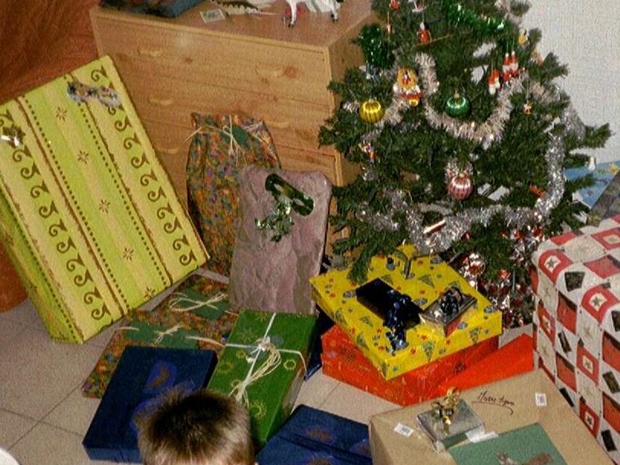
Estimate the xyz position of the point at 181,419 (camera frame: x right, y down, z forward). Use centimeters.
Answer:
(-24, 35, 186)

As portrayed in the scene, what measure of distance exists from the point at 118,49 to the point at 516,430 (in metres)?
2.12

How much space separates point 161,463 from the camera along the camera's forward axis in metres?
1.84

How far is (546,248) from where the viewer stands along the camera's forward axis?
8.68 feet

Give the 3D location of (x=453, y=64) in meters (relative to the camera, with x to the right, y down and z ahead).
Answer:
(0.43, -0.50, 2.98)

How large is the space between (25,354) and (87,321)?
0.81ft

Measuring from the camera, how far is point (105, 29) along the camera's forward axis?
3762 millimetres

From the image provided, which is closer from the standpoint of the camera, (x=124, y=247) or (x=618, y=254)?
(x=618, y=254)

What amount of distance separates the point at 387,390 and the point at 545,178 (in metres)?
0.83

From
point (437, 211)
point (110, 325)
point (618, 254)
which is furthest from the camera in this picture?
point (110, 325)

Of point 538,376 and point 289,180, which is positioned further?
point 289,180

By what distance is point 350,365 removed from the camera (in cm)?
323

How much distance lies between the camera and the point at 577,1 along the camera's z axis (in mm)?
3335

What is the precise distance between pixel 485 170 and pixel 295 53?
0.76 meters

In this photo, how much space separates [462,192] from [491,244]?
0.24 meters

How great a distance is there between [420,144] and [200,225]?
1.22 meters

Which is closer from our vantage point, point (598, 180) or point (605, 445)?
point (605, 445)

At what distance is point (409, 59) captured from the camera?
2.94 metres

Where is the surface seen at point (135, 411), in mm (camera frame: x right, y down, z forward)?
(-540, 557, 3139)

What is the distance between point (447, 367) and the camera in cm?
310

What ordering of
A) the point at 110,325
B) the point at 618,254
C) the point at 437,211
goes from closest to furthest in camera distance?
the point at 618,254
the point at 437,211
the point at 110,325

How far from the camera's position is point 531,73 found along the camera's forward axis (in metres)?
3.01

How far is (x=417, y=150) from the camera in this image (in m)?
3.04
